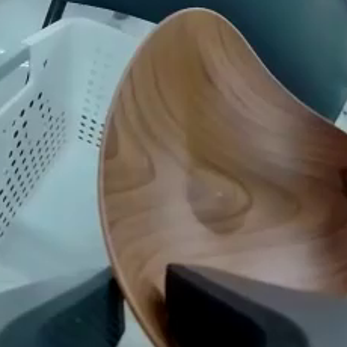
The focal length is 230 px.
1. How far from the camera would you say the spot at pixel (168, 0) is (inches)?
9.5 inches
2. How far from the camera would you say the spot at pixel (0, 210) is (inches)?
8.2 inches
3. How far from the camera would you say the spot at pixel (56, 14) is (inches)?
9.2 inches
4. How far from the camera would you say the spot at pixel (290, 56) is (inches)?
10.7 inches
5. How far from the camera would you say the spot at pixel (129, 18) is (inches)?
10.1 inches
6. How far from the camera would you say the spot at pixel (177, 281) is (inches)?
3.5 inches
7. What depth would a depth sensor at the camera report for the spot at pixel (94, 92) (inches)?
10.6 inches
